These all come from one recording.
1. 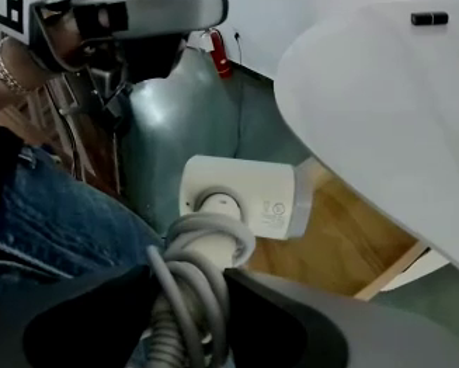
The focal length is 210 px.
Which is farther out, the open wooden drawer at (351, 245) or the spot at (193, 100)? The spot at (193, 100)
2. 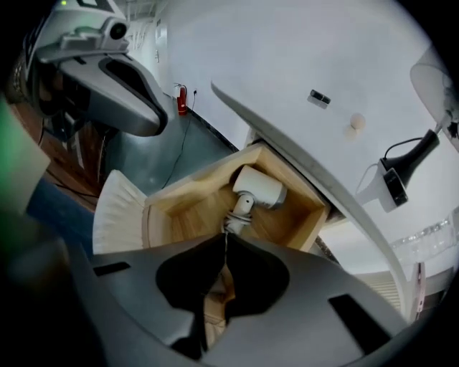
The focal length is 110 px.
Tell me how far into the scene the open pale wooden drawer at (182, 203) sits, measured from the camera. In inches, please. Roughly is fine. Approximately 9 inches
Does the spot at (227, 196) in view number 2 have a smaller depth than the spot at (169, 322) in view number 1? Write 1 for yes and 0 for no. 0
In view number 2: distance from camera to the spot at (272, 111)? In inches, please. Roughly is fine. Approximately 3 inches
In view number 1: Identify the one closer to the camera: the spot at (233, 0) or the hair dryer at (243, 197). The hair dryer at (243, 197)
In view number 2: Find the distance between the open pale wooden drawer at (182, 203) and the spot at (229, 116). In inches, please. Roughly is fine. Approximately 42 inches
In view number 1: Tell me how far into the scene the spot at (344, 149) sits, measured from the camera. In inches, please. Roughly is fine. Approximately 8 inches
